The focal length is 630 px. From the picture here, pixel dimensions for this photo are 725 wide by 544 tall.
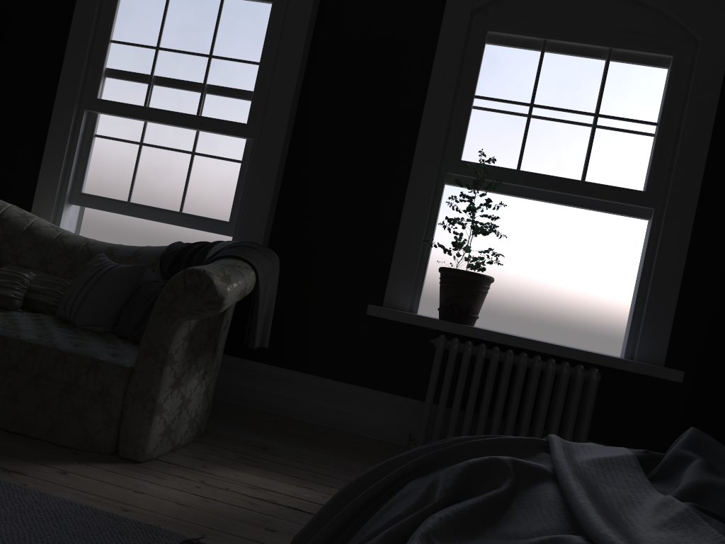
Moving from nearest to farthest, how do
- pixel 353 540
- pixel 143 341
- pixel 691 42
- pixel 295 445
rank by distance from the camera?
pixel 353 540 < pixel 143 341 < pixel 295 445 < pixel 691 42

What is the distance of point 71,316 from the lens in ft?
11.8

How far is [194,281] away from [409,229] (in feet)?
5.96

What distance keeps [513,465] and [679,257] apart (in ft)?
10.5

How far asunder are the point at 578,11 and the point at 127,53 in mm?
3272

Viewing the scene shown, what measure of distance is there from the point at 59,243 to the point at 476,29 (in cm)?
315

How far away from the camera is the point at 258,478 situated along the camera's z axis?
9.97ft

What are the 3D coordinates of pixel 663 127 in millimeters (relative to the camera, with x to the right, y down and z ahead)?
(1951, -1022, 4076)

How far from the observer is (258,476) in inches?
121

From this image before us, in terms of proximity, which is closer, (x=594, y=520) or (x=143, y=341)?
(x=594, y=520)

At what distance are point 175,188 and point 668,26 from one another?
3.59 metres

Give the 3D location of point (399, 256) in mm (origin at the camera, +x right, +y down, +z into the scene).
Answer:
(254, -190, 4285)

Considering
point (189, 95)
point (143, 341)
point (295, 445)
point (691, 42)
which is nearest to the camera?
point (143, 341)

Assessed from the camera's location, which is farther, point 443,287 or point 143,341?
point 443,287

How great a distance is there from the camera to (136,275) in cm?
365

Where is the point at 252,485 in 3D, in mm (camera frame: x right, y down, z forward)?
(-513, 937, 2926)

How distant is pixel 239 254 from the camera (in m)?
3.27

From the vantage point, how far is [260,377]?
4.53 meters

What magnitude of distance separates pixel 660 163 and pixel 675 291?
83cm

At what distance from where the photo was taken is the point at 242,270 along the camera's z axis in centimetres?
310

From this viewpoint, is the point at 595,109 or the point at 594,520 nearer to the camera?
the point at 594,520

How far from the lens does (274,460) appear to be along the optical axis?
3.38m

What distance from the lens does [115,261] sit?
405cm
